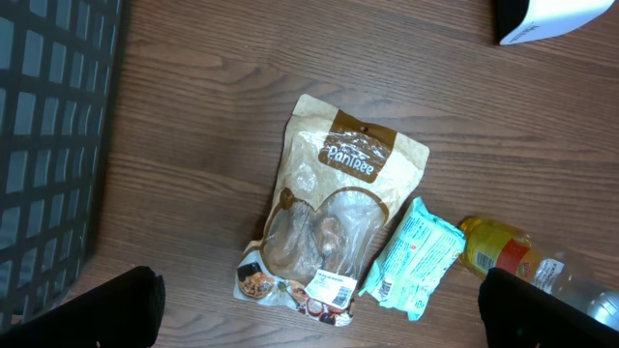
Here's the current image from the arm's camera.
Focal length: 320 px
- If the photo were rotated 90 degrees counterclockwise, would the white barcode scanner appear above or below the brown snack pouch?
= above
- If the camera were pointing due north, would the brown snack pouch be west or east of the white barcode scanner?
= west
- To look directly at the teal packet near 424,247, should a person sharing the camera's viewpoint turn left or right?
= right
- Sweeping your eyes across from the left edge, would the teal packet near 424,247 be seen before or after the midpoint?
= after
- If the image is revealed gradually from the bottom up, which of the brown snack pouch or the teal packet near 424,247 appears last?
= the brown snack pouch
